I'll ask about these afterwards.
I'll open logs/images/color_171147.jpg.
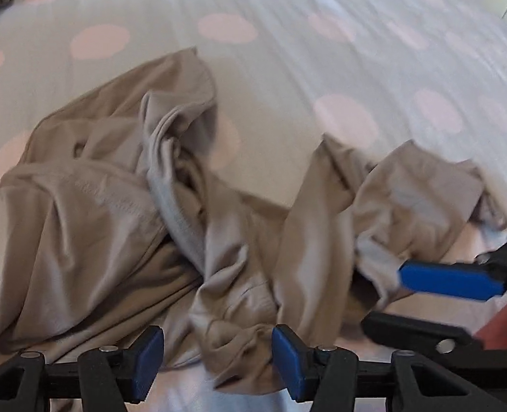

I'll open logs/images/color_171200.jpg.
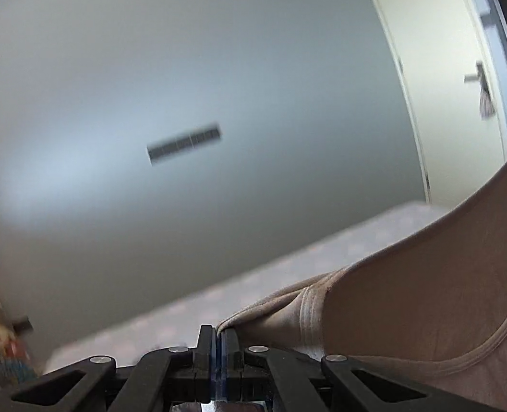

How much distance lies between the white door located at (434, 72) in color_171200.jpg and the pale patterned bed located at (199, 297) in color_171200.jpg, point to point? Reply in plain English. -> The white door located at (434, 72) in color_171200.jpg and the pale patterned bed located at (199, 297) in color_171200.jpg are 208.5 centimetres apart.
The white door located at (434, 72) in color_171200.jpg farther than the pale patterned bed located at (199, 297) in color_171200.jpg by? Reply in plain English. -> How much farther the white door located at (434, 72) in color_171200.jpg is than the pale patterned bed located at (199, 297) in color_171200.jpg from the camera: 82.4 centimetres.
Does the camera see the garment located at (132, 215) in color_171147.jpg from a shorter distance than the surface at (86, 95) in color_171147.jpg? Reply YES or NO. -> YES
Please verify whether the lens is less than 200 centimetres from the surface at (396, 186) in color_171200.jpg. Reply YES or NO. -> NO
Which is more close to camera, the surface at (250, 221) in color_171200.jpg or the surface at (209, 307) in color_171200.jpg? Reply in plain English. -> Comparing how far the surface at (250, 221) in color_171200.jpg and the surface at (209, 307) in color_171200.jpg are from the camera, the nearer is the surface at (209, 307) in color_171200.jpg.
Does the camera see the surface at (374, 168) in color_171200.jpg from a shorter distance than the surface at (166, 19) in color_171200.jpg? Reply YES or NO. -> NO
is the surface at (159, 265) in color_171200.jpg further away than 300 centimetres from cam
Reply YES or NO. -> NO
